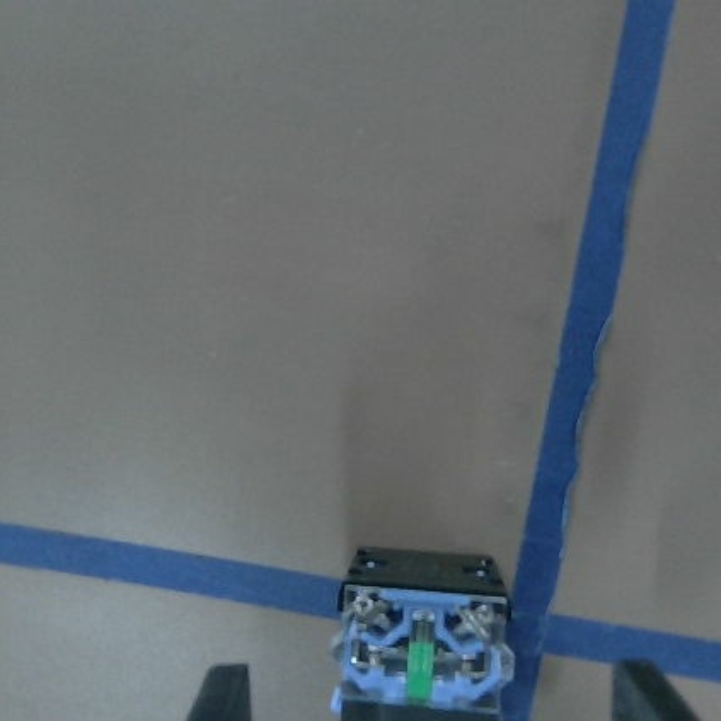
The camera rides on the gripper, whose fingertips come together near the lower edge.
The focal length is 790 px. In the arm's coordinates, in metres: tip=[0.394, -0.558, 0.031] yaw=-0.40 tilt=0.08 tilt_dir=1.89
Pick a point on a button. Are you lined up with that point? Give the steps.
Button: pixel (421, 658)
Where the gripper would land: (428, 696)
Error right in the picture ≈ -0.001 m
Error up in the picture ≈ 0.008 m
Picture right, in the arm's axes = (cos(yaw), sin(yaw)) = (cos(-0.40), sin(-0.40)) = (0.921, -0.389)
Picture up, in the arm's axes = (-sin(yaw), cos(yaw)) = (0.389, 0.921)
Move = error right * picture right + error up * picture up = -0.001 * (0.921, -0.389) + 0.008 * (0.389, 0.921) = (0.002, 0.008) m
Target = tip + move = (0.394, -0.558) + (0.002, 0.008) = (0.396, -0.550) m
Length of the move = sqrt(0.002^2 + 0.008^2) = 0.008 m
Lined up (within 0.02 m)? 0.008 < 0.02, so yes
